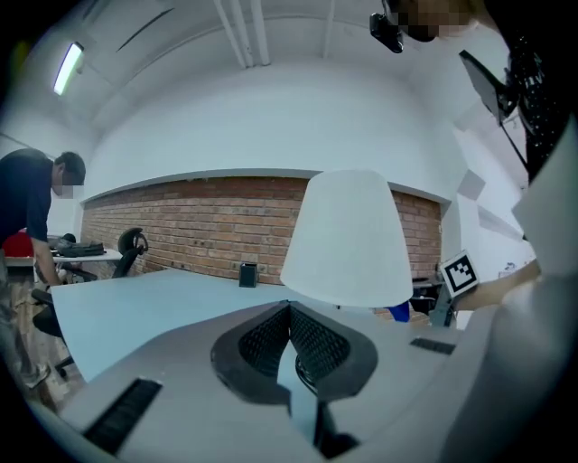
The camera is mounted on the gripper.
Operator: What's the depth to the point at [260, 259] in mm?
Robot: 835 mm
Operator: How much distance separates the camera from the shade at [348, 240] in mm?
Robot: 150 mm
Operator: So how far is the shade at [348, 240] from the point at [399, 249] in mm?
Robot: 76 mm
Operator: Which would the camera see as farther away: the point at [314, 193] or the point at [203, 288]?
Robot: the point at [203, 288]
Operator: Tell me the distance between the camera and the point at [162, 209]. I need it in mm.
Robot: 902 mm
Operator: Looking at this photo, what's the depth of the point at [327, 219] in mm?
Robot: 168 mm
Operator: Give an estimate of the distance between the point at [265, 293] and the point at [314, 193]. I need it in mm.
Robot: 618 mm
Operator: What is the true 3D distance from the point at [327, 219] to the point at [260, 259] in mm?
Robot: 728 mm
